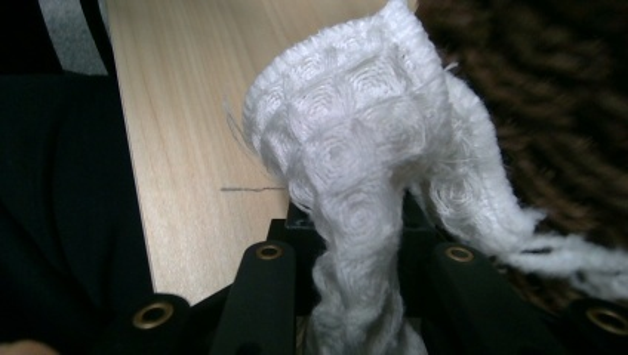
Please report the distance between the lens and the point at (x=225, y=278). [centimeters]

About 11.3cm.

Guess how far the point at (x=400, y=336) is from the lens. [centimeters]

Maybe 7.7cm.

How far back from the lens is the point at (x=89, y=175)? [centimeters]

20.0cm.

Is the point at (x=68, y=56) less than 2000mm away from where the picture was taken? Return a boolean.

true

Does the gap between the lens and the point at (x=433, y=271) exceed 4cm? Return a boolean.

true

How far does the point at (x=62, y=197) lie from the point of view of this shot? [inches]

Depth: 7.7in.

